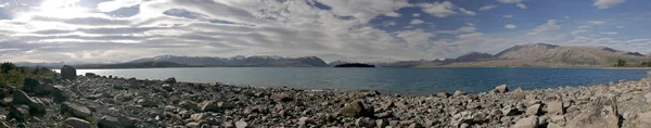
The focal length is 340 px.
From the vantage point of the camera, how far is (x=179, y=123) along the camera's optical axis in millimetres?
14609

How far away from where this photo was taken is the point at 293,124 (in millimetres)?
17000

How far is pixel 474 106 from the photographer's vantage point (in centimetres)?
2306

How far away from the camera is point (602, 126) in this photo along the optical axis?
443 inches

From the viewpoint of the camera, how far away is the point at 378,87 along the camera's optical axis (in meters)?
61.1

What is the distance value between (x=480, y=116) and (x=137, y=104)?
16.8 metres

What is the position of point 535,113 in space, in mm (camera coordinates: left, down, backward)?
(-10141, 2384, -16391)

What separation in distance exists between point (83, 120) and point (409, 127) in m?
13.1

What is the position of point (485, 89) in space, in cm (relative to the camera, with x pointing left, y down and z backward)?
(-2637, 420, -5591)

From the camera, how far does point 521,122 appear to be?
14.3m

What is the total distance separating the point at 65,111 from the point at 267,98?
18.3m

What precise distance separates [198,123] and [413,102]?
733 inches

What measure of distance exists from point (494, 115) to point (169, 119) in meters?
15.4

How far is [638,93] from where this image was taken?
16.6m

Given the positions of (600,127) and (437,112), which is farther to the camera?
(437,112)

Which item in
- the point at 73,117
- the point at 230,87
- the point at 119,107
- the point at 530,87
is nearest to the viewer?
the point at 73,117

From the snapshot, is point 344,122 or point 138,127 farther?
point 344,122

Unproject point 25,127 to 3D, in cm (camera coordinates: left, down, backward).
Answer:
(907, 192, -1026)

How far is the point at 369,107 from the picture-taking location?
20.1 meters

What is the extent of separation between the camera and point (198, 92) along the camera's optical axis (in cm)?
2984

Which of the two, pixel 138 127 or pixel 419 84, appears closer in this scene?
pixel 138 127

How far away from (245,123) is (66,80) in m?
15.1

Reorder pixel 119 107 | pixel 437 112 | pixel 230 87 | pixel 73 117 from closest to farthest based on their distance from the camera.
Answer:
pixel 73 117 < pixel 119 107 < pixel 437 112 < pixel 230 87
